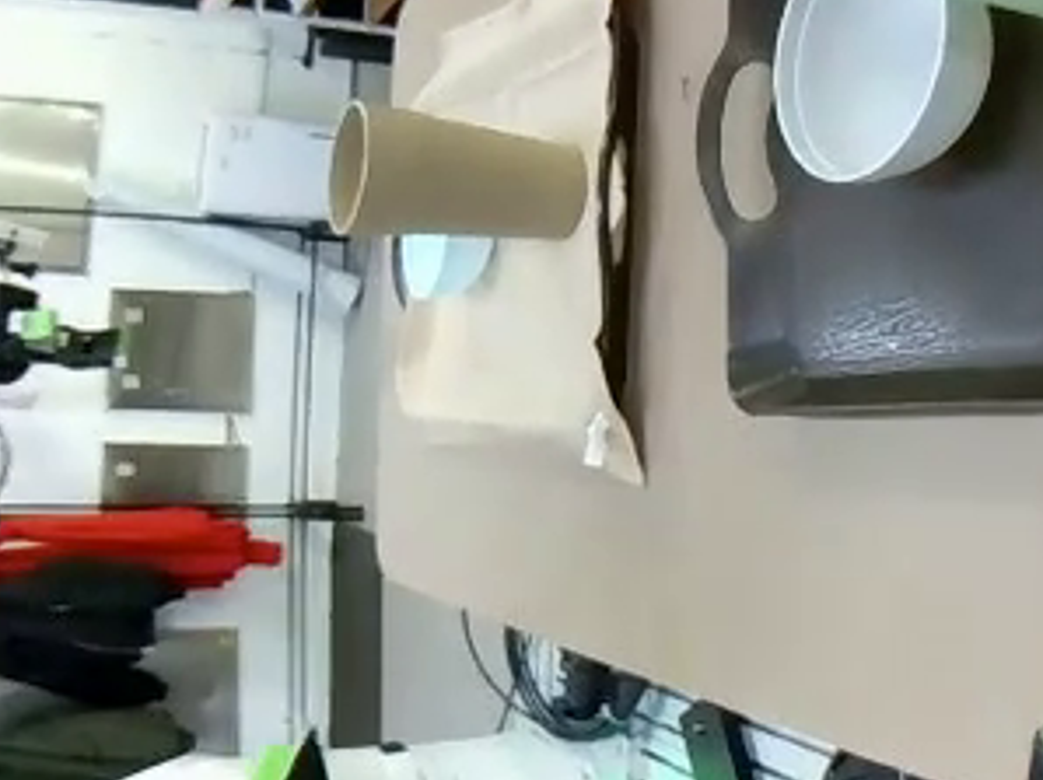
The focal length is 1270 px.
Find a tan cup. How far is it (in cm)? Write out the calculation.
Position in the image: (414, 173)
Opposite edges: (453, 232), (466, 124)
Size in the image = √((466 − 453)² + (232 − 124)²) = 109 px
Physical size ≈ 7.0 cm
Depth = focal length × physical size / size in the image = 1270 × 7.0 / 109 = 81.6 cm
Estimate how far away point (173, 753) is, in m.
4.069
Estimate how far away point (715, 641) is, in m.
0.696
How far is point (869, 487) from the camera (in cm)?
58.2
